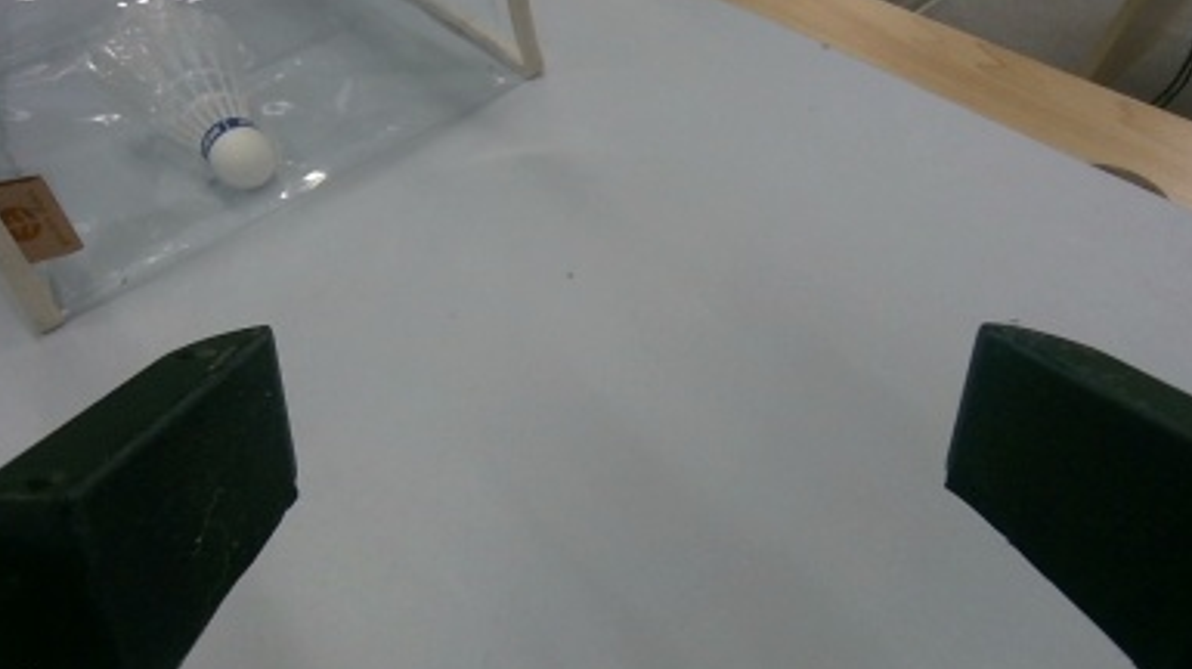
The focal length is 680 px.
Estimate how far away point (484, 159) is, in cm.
30.6
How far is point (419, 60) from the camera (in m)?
0.351
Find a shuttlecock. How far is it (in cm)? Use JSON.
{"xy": [205, 106], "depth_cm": 31.8}
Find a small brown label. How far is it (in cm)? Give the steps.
Pixel: (35, 221)
Edge pixels: (11, 230), (55, 201)
Size in the image = √((55 − 11)² + (230 − 201)²) = 53 px
Real size ≈ 1.7 cm
Distance from the camera = focal length × real size / size in the image = 680 × 1.7 / 53 = 21.8 cm
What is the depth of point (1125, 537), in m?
0.069
